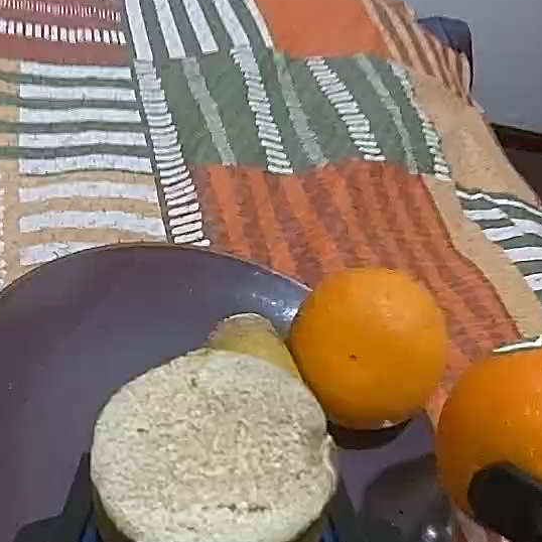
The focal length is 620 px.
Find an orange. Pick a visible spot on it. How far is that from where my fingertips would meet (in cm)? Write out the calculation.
Where the fingertips would meet: at (210, 474), depth ≈ 13.1 cm
Orange: at (369, 332), depth ≈ 22.3 cm
Ahead = object depth - fingertip depth = 22.3 - 13.1 = 9.2 cm
Right of the fingertips ≈ 5.8 cm
Down from the fingertips ≈ -2.7 cm
Straight-line distance = sqrt(ahead^2 + right^2 + down^2) = sqrt(9.2^2 + 5.8^2 + (-2.7)^2) = 11.2 cm
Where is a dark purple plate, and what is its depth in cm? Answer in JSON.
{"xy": [84, 323], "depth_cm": 23.8}
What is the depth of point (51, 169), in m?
0.325
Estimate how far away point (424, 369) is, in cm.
22.5
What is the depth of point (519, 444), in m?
0.142
